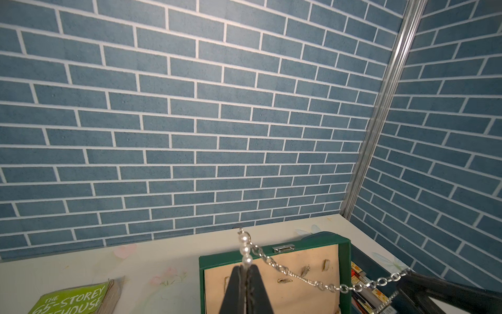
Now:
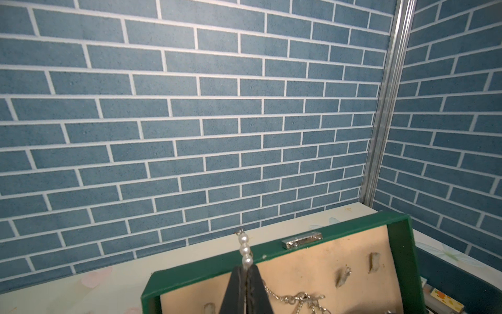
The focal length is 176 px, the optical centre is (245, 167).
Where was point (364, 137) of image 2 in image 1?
[350, 161]
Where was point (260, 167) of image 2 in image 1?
[261, 178]
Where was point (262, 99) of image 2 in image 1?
[269, 124]
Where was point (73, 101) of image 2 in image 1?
[123, 115]
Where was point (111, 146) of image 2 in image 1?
[146, 151]
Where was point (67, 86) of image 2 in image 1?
[120, 103]
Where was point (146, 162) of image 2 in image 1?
[171, 165]
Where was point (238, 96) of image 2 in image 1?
[250, 120]
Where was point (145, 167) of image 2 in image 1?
[170, 170]
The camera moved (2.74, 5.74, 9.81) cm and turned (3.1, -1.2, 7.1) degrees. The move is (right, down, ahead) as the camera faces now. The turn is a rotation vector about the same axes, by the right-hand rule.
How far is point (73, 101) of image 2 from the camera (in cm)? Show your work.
Same point in image 1: (123, 115)
Lens distortion: small
With the camera's turn undone = (123, 115) rotated by (-3.1, 1.2, -7.1) degrees = (125, 141)
Disparity in x = 125 − 73 = 52 px
Pixels from centre = 125 − 245 = -120 px
Depth = (focal length × move right − pixels from centre × move ahead) ÷ disparity = (176 × 2.74 − (-120) × 9.81) ÷ 52 = (482.24 − (-1177.2)) ÷ 52 = 1659.44 ÷ 52 = 31.9 cm
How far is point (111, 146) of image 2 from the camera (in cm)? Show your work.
Same point in image 1: (146, 151)
Lens distortion: small
With the camera's turn undone = (146, 151) rotated by (-3.1, 1.2, -7.1) degrees = (150, 173)
Disparity in x = 150 − 111 = 39 px
Pixels from centre = 150 − 245 = -95 px
Depth = (focal length × move right − pixels from centre × move ahead) ÷ disparity = (176 × 2.74 − (-95) × 9.81) ÷ 39 = (482.24 − (-931.95)) ÷ 39 = 1414.19 ÷ 39 = 36.3 cm
